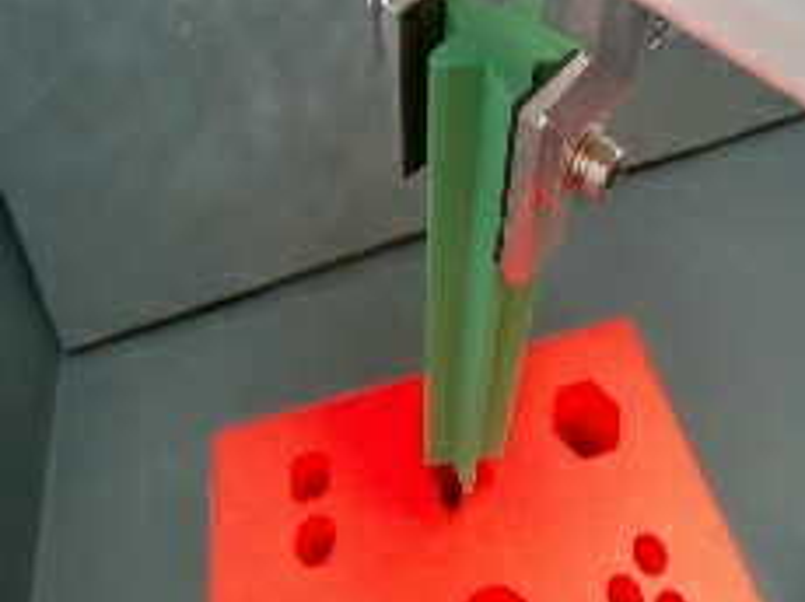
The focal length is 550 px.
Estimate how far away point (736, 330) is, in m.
0.37
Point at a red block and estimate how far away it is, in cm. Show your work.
Location: (607, 561)
Edges: (215, 535), (726, 535)
Apparent size = 726 - 215 = 511 px
True size ~ 23.5 cm
Depth = focal length * true size / apparent size = 550 * 23.5 / 511 = 25.3 cm
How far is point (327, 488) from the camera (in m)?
0.29
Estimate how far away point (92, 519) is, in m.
0.31
